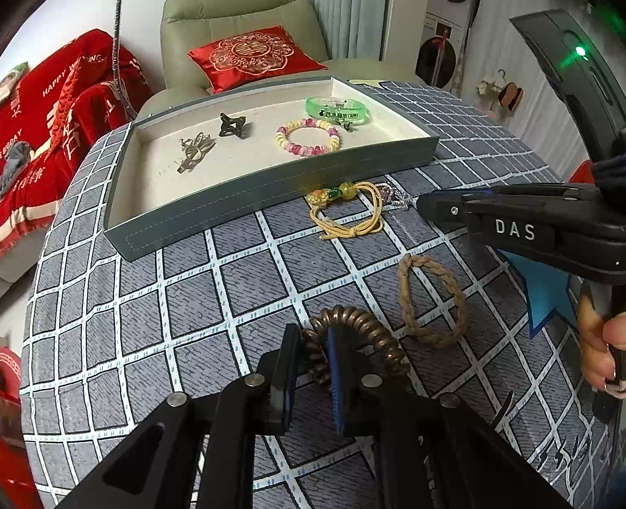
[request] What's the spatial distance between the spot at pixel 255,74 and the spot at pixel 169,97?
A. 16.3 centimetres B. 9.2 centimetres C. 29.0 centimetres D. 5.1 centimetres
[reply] C
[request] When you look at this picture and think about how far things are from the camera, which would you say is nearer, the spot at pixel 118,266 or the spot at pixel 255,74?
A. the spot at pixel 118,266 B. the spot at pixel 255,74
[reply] A
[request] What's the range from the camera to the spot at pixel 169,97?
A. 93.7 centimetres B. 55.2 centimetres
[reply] B
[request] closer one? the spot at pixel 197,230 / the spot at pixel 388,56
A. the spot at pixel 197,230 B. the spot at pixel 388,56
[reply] A
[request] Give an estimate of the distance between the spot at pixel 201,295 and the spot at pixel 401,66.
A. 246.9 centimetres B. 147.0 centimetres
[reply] B
